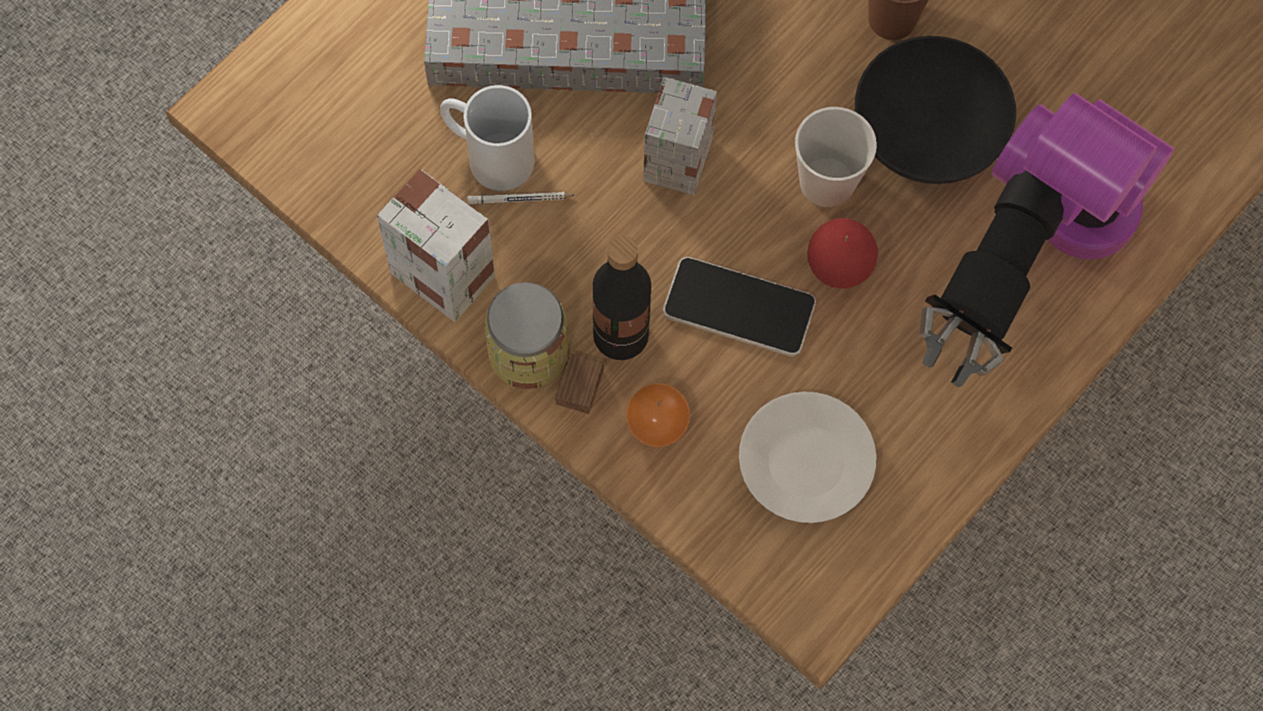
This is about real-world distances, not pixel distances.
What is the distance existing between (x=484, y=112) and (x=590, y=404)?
13.48 inches

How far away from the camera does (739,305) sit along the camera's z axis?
2.430 meters

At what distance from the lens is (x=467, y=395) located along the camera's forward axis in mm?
3061

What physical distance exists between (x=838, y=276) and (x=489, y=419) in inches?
31.12

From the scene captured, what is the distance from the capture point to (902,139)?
250.6cm

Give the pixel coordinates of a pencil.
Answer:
(518, 198)

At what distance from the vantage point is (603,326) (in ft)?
7.667

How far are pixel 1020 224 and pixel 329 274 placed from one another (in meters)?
1.194

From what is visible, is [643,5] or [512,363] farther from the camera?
[643,5]

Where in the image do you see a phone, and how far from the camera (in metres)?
(740,306), 2.429 metres

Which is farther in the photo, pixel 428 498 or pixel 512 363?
pixel 428 498

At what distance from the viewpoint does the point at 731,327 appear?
7.941 ft

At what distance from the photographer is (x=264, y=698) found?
291.3 cm

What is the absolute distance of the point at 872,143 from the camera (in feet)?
7.884

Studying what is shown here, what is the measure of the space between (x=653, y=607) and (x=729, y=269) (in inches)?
26.47

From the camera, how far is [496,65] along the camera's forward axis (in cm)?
247.6

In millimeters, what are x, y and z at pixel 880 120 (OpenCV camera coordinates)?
(276, -261, 2507)

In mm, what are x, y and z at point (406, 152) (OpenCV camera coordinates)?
(-249, -225, 2498)

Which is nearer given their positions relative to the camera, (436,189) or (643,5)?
(436,189)
